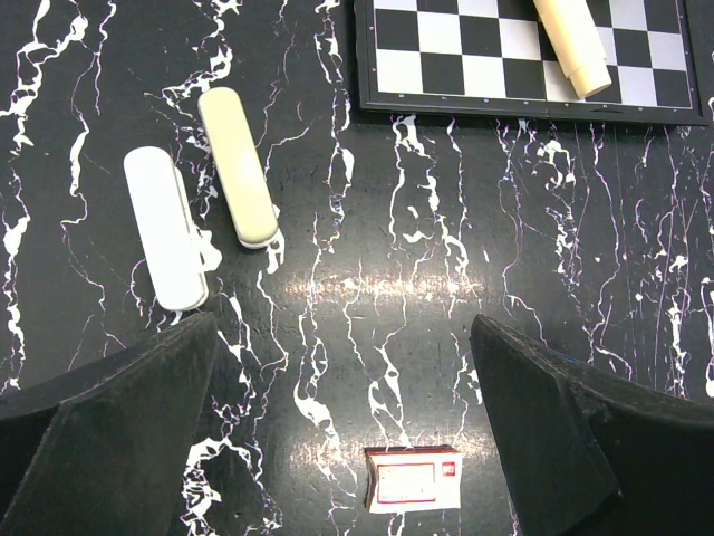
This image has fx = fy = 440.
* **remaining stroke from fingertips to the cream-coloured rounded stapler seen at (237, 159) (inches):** 6.2
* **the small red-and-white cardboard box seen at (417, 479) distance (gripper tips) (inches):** 8.3
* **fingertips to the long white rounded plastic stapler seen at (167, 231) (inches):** 6.8
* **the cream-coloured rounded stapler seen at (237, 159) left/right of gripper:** left
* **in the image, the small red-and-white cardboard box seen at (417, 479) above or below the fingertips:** below
